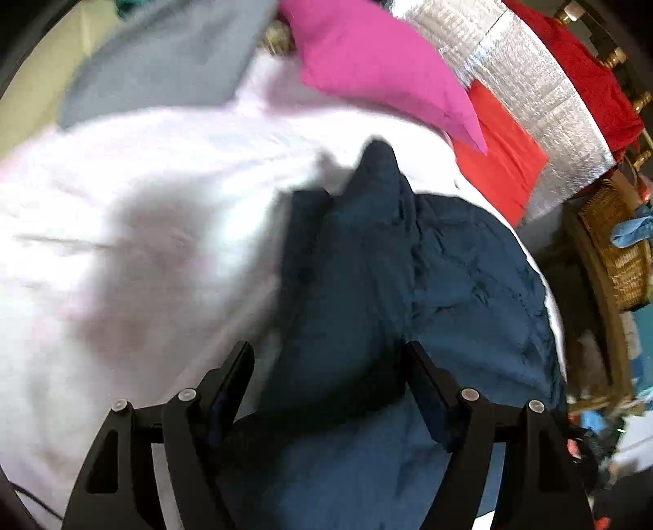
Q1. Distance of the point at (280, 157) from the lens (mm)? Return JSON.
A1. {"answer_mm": 230}

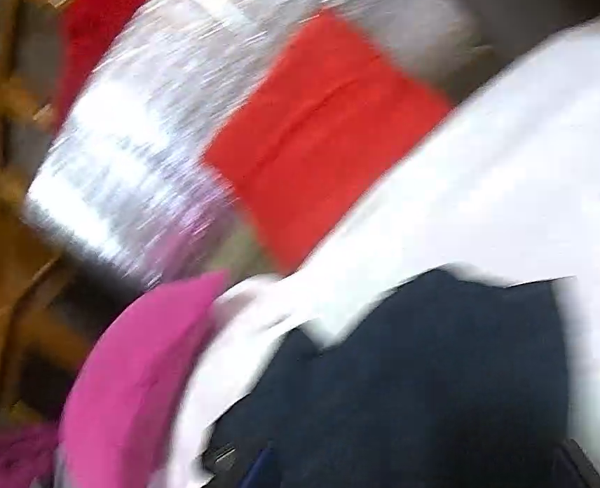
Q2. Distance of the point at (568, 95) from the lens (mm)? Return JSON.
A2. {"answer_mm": 348}

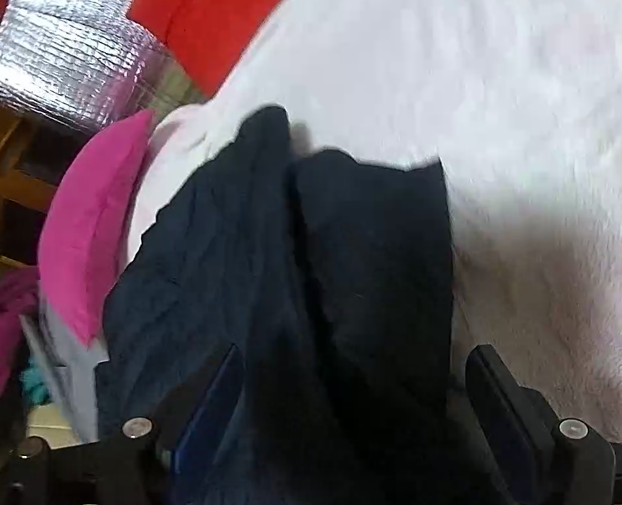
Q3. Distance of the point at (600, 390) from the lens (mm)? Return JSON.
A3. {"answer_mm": 98}

